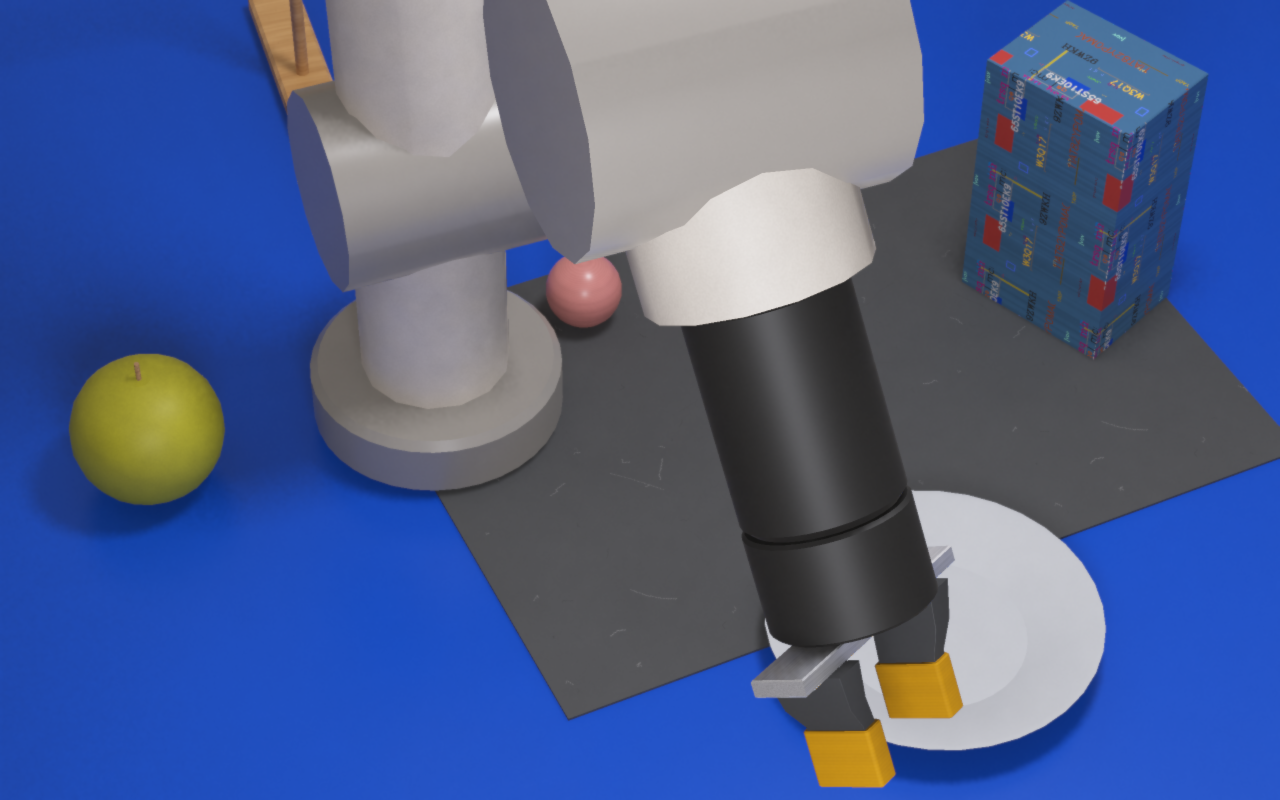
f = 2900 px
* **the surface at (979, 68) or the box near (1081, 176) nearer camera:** box near (1081, 176)
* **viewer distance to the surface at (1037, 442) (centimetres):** 147
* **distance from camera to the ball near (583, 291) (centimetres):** 150
